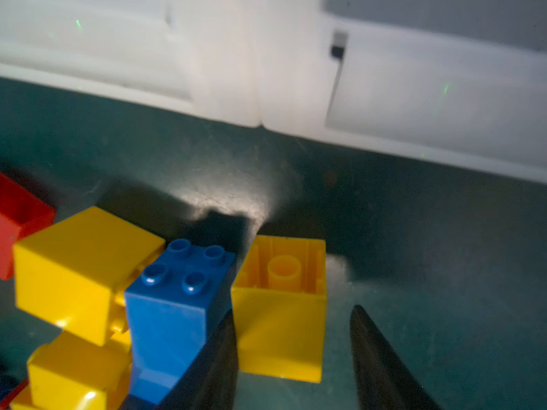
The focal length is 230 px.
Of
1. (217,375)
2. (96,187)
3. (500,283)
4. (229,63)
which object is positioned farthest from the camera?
(96,187)

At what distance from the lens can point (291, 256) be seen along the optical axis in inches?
3.28

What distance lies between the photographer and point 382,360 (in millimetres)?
66

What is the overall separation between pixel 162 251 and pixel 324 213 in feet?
0.256

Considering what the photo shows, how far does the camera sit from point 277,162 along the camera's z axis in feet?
0.307

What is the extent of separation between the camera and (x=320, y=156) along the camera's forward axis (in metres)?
0.089

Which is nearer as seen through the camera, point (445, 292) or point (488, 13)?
point (488, 13)

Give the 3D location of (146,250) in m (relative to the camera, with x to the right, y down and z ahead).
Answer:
(-0.055, 0.018, 0.106)

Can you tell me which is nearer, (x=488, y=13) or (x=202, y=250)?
(x=488, y=13)

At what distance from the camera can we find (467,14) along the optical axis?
0.205 feet

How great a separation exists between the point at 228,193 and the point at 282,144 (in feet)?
0.105

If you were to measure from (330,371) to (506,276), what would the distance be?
0.319 ft

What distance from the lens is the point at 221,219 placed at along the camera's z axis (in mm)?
109

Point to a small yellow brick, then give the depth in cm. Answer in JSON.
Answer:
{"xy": [280, 320], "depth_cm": 7.9}

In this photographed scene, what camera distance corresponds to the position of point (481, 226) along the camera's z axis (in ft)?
0.287

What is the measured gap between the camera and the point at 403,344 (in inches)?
4.59

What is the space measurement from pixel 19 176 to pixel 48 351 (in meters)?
0.081

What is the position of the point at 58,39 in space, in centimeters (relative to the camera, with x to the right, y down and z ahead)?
(-5.1, -3.7, 5.6)

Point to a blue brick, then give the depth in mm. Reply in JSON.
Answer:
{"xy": [173, 305], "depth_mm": 87}
